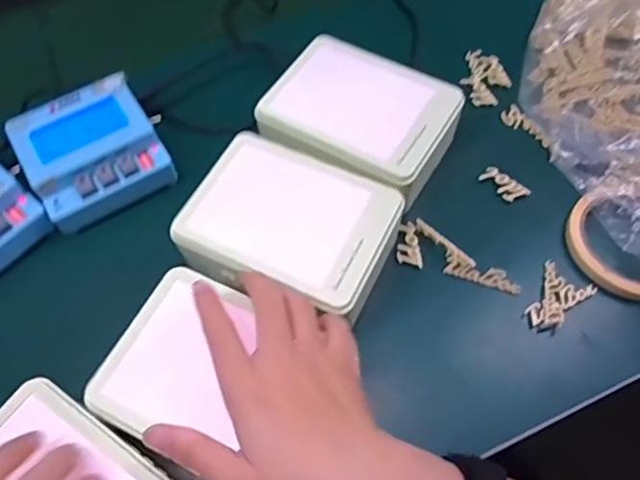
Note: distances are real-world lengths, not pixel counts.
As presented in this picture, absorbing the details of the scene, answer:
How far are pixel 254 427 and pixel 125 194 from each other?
240mm

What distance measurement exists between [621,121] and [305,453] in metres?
0.38

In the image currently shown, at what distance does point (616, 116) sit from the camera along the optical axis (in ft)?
1.55

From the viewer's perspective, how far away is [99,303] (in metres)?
0.47

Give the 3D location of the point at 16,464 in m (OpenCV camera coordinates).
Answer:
(-0.153, 0.113, 0.279)

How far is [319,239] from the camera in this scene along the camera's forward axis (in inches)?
14.79

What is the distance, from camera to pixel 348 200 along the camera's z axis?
15.40 inches

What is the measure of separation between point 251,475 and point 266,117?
10.52 inches

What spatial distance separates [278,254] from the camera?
0.37m

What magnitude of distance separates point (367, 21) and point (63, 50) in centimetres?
35.7

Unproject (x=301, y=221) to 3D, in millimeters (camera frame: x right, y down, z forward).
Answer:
(-13, -13, 383)

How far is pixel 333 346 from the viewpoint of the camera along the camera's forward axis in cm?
32.1

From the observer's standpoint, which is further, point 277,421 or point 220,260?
point 220,260

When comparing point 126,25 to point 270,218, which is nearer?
point 270,218

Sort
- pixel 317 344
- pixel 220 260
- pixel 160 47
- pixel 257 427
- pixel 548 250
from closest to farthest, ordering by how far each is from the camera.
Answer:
pixel 257 427
pixel 317 344
pixel 220 260
pixel 548 250
pixel 160 47

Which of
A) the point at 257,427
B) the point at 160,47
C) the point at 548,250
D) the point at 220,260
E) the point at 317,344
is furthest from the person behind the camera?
the point at 160,47

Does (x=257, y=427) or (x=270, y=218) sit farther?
(x=270, y=218)

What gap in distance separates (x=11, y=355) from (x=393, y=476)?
12.50 inches

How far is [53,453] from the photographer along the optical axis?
29.1cm

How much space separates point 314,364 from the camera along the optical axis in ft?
0.99

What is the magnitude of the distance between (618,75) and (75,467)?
0.53 m

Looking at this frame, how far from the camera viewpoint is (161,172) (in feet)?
1.47

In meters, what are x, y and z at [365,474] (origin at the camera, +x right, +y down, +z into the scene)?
(0.022, 0.115, 0.272)
